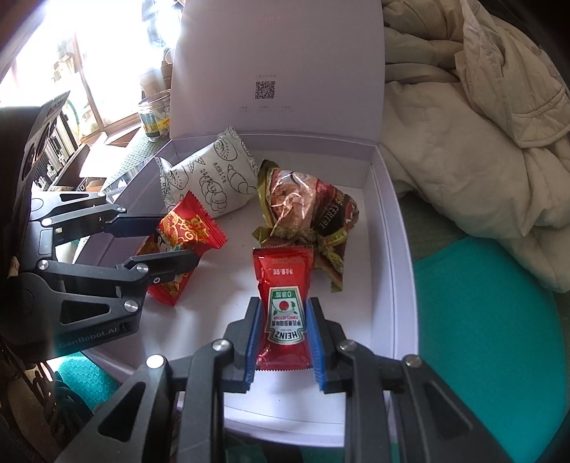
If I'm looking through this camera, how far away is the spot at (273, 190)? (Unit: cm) Roughly 14.3 centimeters from the viewpoint.
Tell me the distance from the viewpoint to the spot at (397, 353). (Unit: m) 0.091 meters, roughly.
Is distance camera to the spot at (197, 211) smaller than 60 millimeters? No.
